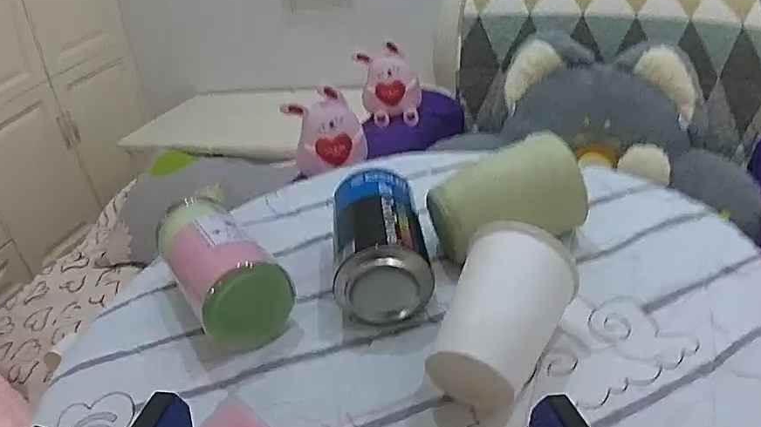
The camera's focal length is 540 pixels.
max dimension of the white paper cup = 106mm
the white paper cup z-depth = 285mm
